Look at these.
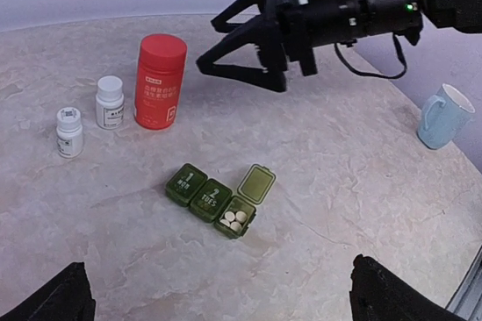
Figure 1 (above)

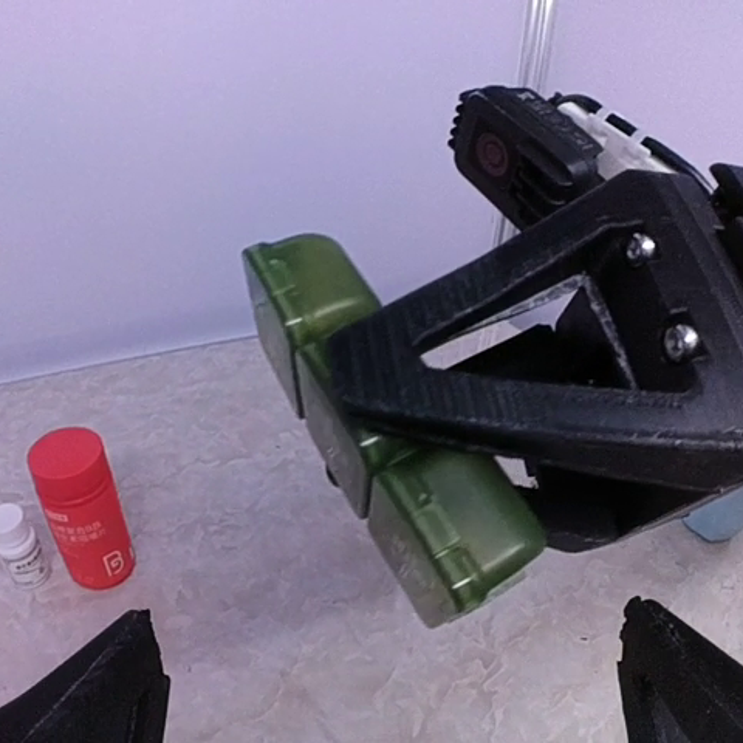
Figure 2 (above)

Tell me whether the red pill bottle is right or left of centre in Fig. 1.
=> left
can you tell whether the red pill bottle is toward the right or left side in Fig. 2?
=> left
